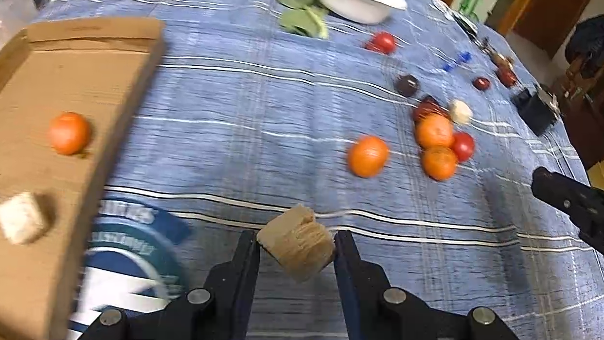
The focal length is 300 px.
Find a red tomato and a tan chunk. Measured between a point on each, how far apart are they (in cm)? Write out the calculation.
Red tomato: at (463, 145), depth ≈ 25.9 cm
Tan chunk: at (296, 243), depth ≈ 10.5 cm
Offset across the image ≈ 16.8 cm
Depth offset = 25.9 - 10.5 = 15.4 cm
Straight-line distance = √(offset across the image² + depth offset²) = √(16.8² + 15.4²) = 22.8 cm
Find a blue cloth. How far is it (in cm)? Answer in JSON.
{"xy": [278, 104], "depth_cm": 26.2}
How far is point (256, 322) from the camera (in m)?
0.156
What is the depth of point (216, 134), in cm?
23.0
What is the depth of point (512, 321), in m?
0.178
